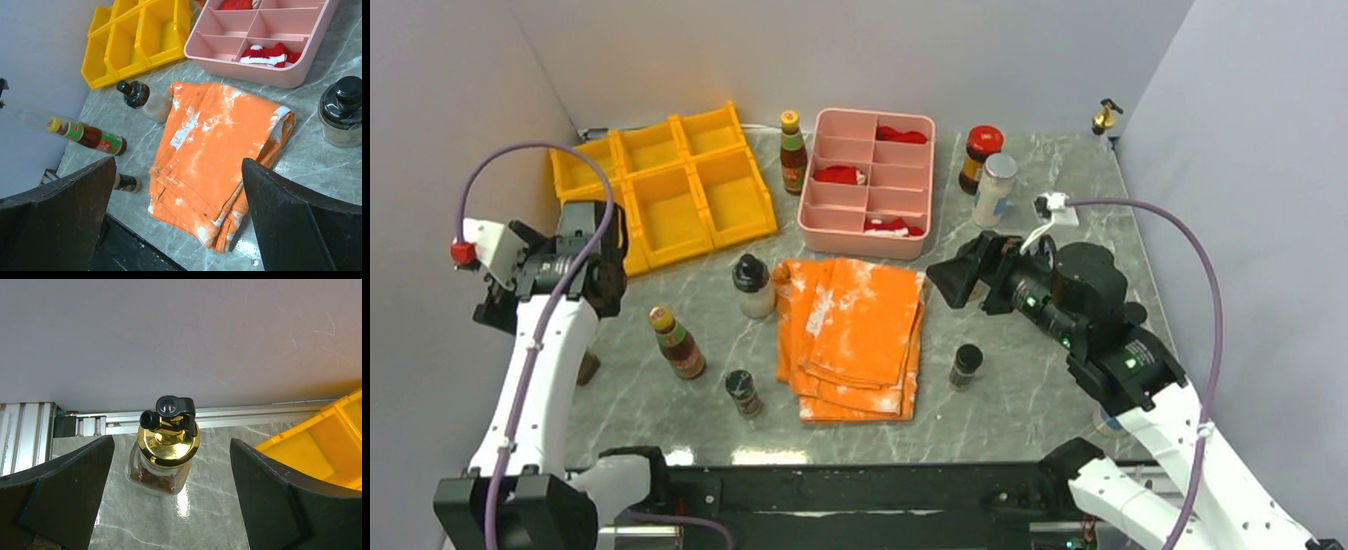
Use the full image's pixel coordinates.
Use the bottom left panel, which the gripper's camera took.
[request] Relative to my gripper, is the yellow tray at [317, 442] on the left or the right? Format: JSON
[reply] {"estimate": "right"}
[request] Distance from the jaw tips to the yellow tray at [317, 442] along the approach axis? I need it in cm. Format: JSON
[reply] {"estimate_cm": 15.2}
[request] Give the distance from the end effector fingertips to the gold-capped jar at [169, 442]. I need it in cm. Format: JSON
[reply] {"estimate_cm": 3.3}
